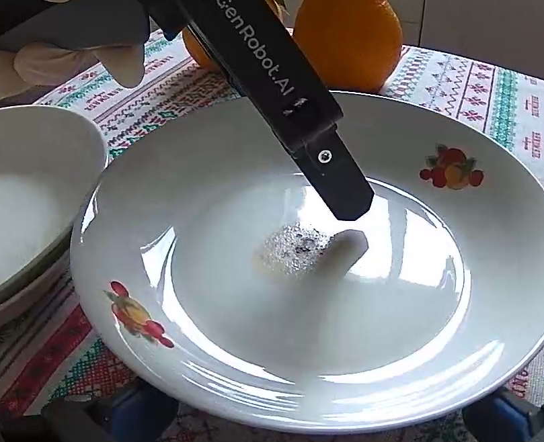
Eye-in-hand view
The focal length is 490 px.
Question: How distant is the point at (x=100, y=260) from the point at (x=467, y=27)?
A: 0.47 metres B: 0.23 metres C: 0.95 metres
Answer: C

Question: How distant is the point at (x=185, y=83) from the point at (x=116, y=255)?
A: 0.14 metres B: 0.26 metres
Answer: B

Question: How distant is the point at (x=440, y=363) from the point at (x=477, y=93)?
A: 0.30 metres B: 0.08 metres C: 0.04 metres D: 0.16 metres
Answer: A

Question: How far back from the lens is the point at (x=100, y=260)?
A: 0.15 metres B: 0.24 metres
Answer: A

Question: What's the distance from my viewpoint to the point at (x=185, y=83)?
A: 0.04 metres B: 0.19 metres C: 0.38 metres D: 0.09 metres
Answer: C

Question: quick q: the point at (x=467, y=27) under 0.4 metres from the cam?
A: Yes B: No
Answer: B

